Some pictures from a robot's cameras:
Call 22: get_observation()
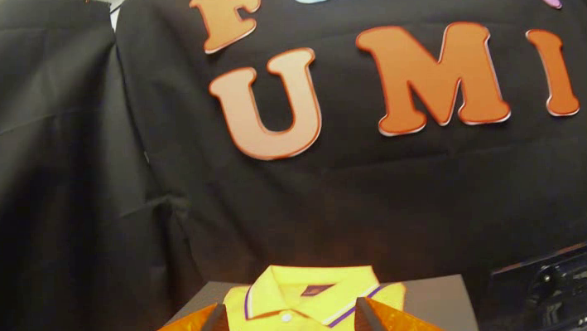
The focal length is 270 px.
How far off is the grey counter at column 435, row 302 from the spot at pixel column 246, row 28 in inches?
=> approx. 35.5 in
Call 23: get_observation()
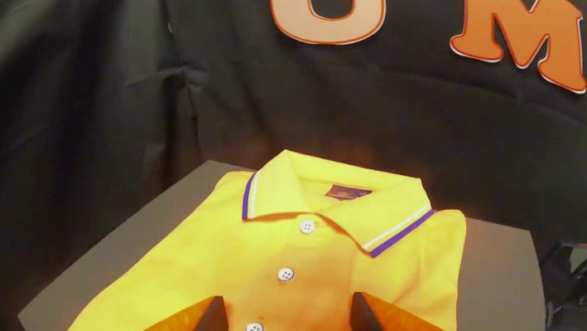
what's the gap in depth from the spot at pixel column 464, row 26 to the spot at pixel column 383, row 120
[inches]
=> approx. 9.3 in
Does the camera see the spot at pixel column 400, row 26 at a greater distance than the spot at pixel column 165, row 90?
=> nope
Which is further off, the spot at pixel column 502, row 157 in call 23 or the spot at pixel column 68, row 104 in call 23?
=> the spot at pixel column 502, row 157 in call 23
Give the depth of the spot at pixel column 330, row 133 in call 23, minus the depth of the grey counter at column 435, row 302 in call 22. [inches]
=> 20.6 in
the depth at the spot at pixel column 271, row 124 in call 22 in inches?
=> approx. 31.4 in
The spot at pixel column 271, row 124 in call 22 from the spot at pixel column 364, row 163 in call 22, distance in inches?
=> approx. 11.7 in
